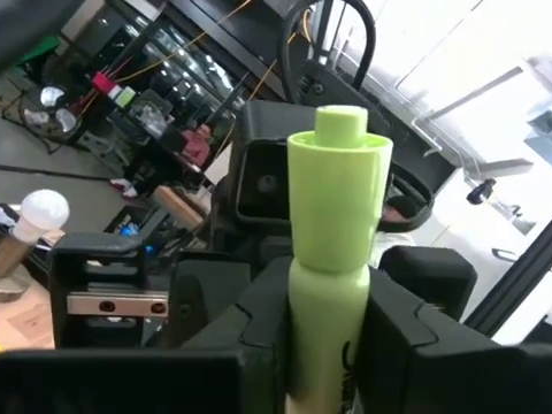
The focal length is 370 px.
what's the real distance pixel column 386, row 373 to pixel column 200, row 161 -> about 400 cm
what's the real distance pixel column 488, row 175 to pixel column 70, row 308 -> about 464 cm
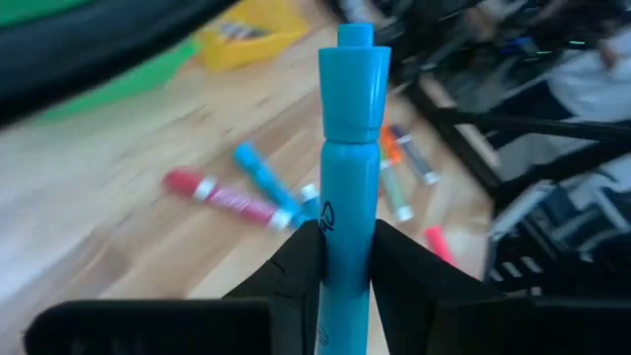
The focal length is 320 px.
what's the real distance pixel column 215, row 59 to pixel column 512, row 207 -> about 58 cm
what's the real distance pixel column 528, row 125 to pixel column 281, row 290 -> about 64 cm
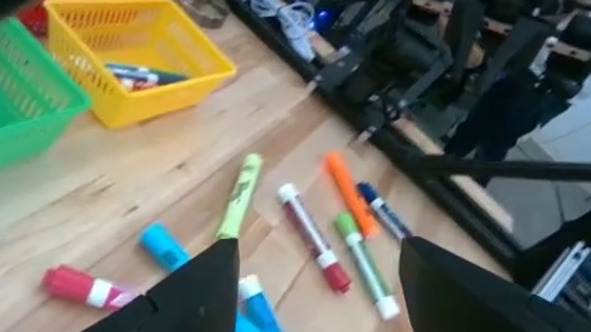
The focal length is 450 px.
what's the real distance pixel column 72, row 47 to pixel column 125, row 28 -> about 10 cm
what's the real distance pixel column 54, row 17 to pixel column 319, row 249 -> about 30 cm
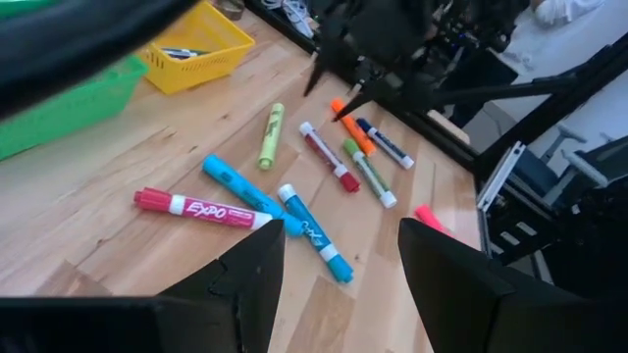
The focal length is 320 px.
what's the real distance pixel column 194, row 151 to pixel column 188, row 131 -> about 3 cm
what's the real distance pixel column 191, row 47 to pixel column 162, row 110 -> about 15 cm
